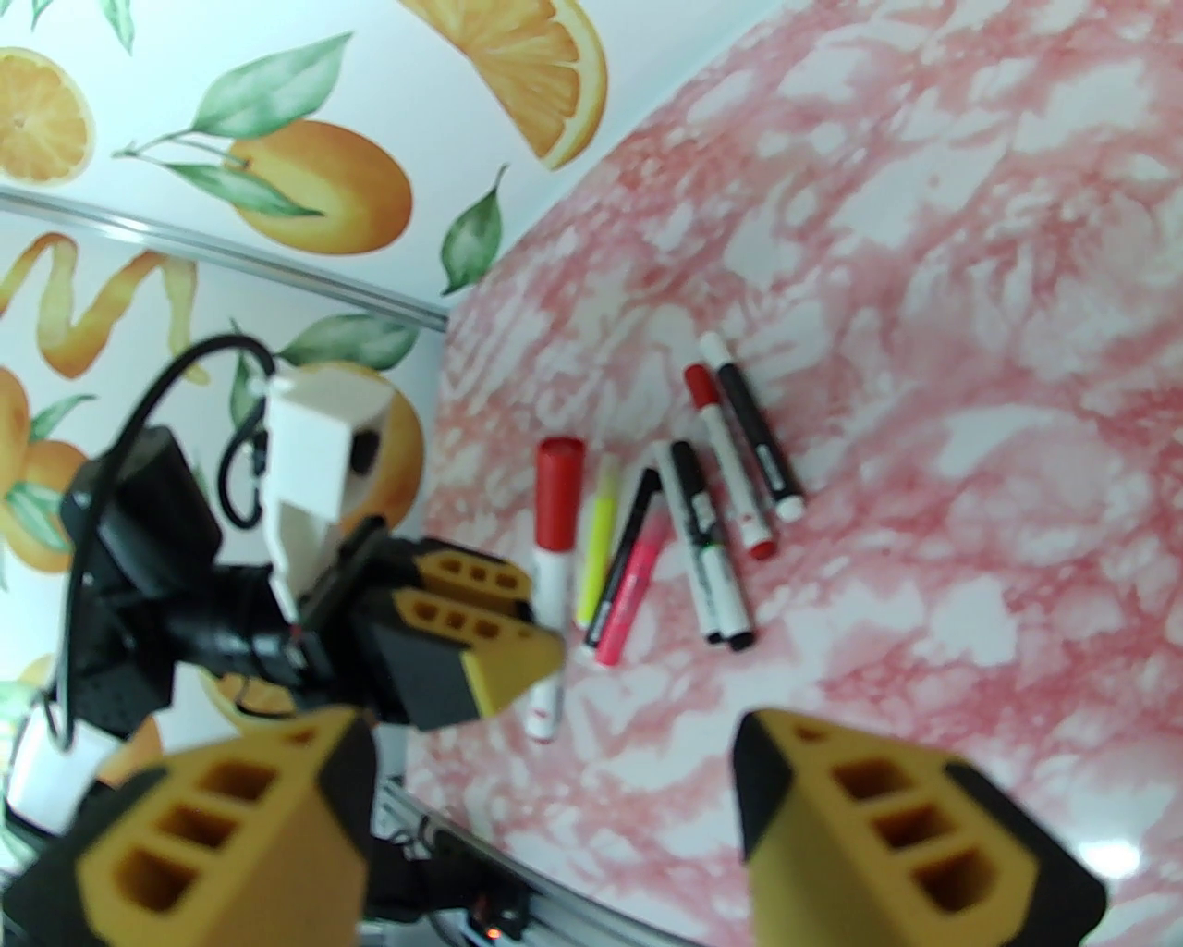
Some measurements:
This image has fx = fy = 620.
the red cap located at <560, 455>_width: 15 mm
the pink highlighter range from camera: 412 mm
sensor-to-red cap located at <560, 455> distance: 200 mm
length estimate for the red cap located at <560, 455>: 40 mm
